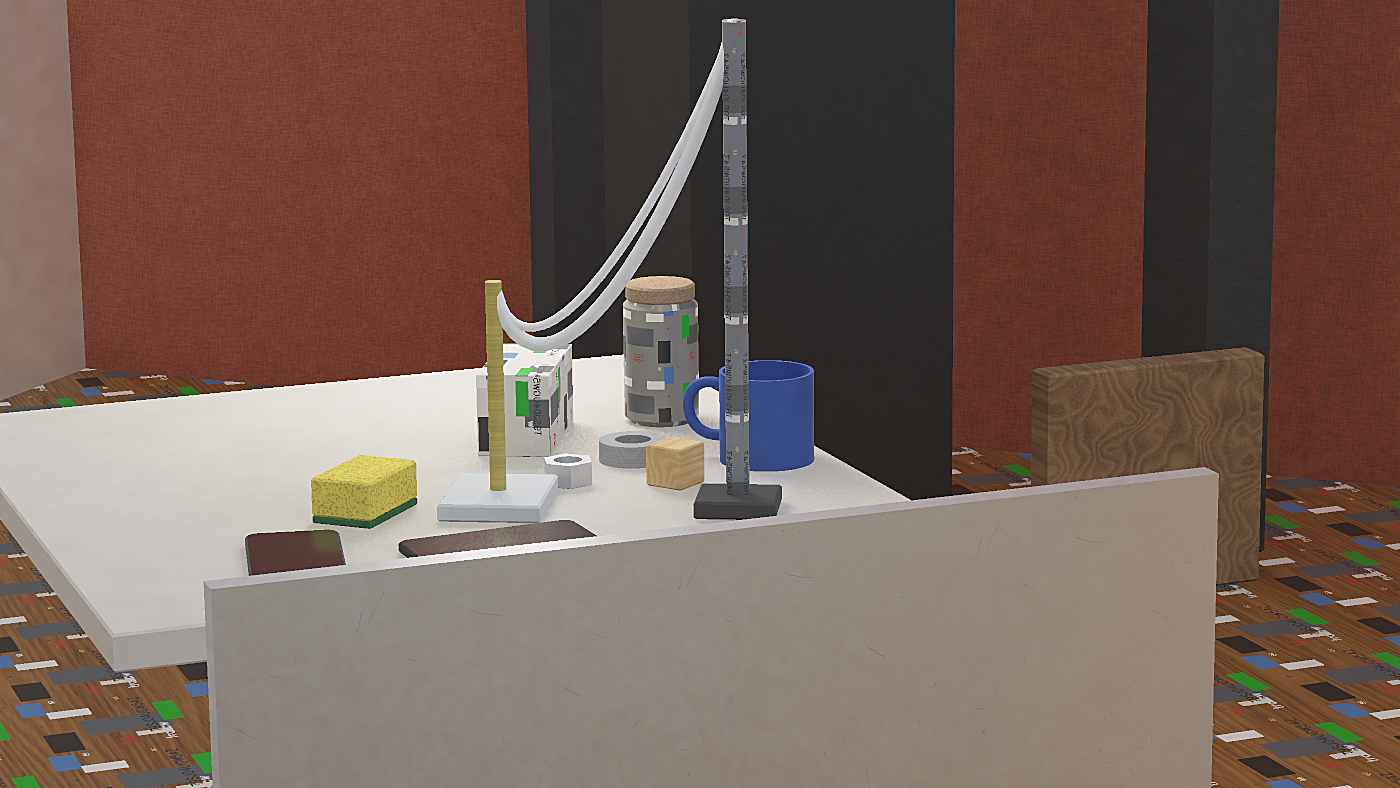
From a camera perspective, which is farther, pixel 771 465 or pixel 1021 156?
pixel 1021 156

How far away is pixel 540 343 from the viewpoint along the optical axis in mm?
2857

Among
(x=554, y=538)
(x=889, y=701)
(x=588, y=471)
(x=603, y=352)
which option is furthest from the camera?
(x=603, y=352)

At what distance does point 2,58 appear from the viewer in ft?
19.720

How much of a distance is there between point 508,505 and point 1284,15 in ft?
9.112

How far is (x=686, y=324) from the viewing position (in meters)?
3.146

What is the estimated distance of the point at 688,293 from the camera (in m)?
3.146

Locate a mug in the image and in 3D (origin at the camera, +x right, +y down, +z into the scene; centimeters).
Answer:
(768, 414), at (5.9, 1.8, 299.0)

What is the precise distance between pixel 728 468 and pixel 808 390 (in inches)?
6.79

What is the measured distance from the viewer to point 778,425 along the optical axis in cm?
299.4

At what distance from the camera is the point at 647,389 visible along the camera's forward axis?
3.152 m

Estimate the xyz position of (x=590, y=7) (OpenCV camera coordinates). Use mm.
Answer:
(-179, -631, 5647)

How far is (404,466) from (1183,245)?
2.317 meters

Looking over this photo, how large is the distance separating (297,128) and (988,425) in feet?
4.403

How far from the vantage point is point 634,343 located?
315.0 centimetres

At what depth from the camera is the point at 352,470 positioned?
2.866 metres

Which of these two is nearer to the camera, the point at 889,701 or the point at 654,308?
the point at 889,701

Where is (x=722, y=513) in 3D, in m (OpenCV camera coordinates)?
(0.019, 0.098, 2.847)
